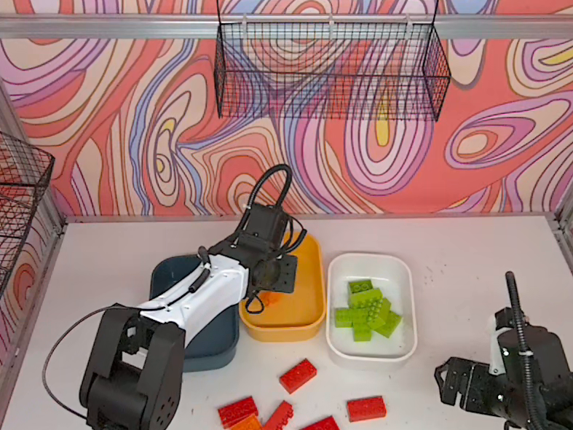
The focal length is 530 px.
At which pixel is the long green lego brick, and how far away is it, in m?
(344, 318), 1.047 m
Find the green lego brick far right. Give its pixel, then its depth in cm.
(389, 321), 101.8 cm
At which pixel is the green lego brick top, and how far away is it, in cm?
(372, 299), 106.3 cm
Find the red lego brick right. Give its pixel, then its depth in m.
(370, 408), 0.924 m
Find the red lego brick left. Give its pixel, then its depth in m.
(235, 413), 0.920 m
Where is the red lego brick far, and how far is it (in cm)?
(295, 377), 96.9 cm
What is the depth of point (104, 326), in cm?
57.3
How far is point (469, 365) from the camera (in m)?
0.725
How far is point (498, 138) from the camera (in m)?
1.144
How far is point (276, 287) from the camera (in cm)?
92.1
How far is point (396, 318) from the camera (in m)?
1.046
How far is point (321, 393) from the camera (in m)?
0.969
